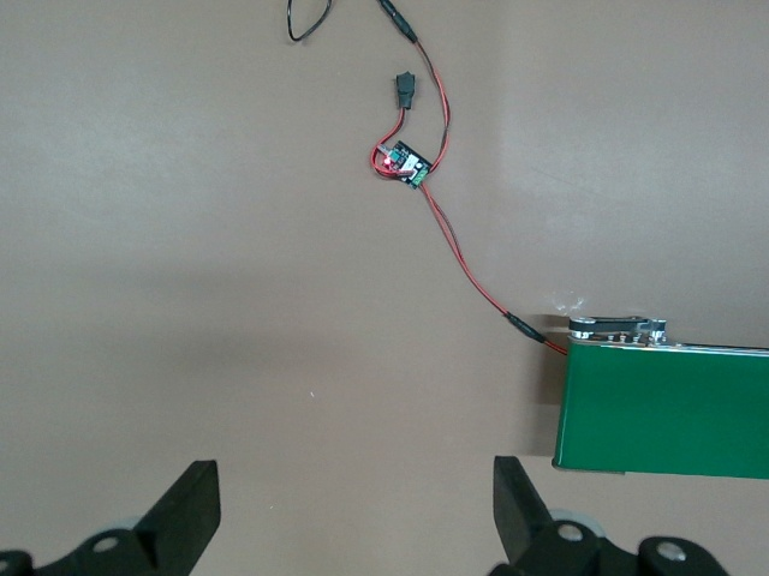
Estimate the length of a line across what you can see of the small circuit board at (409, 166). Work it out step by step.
Real size ≈ 4.9 cm
Opposite edges: (390, 152), (423, 177)
Apparent size = √((423 − 390)² + (177 − 152)²) = 41 px
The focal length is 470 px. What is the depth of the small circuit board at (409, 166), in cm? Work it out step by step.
Depth = focal length × real size / apparent size = 470 × 4.9 / 41 = 56.2 cm
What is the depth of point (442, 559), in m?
0.634
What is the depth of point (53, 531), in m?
0.629
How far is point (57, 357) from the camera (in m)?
0.590
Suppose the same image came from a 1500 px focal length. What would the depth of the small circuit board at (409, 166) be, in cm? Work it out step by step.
Depth = focal length × real size / apparent size = 1500 × 4.9 / 41 = 179.3 cm
